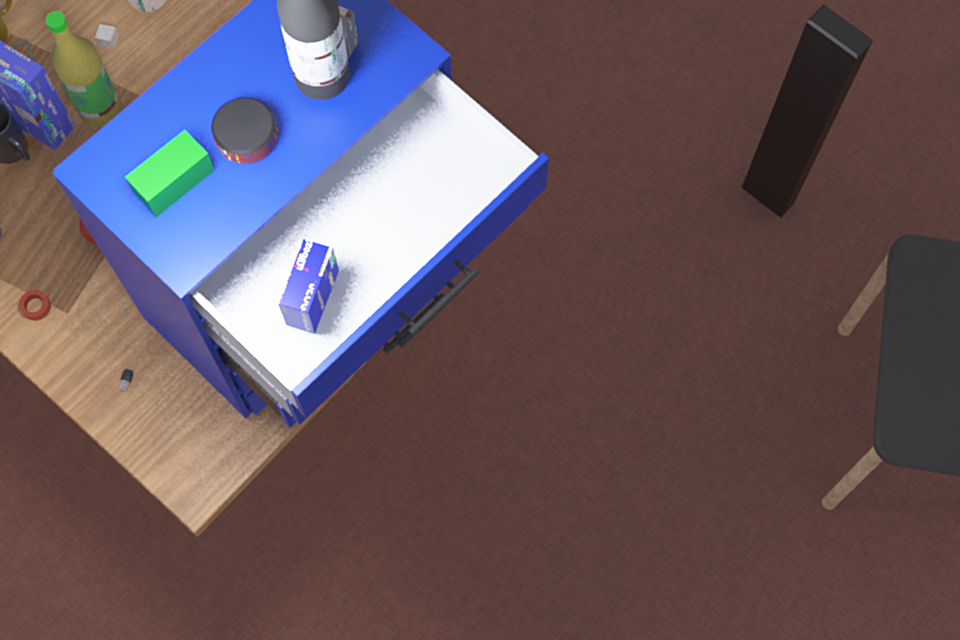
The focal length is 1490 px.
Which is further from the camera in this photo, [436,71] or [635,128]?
[635,128]

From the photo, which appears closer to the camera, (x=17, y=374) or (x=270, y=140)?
(x=270, y=140)

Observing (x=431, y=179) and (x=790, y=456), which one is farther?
(x=790, y=456)

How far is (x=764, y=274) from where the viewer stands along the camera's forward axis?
3.21m

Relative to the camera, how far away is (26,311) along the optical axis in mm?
2491

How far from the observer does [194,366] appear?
2.46 m

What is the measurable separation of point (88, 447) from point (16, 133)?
2.567 ft

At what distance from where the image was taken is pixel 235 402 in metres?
2.38

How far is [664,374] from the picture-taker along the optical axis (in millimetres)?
3128

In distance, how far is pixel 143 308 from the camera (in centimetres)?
238.8

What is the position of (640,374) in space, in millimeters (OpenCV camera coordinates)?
(338, 115, 3128)

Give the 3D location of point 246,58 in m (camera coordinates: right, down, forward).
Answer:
(-0.320, -0.358, 2.036)

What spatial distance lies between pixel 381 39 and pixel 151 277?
452 mm

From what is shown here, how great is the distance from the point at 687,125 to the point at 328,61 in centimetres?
155.1

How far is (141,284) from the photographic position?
2.15 metres

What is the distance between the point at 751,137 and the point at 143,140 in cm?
170.0

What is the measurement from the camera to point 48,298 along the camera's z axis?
2.51 m
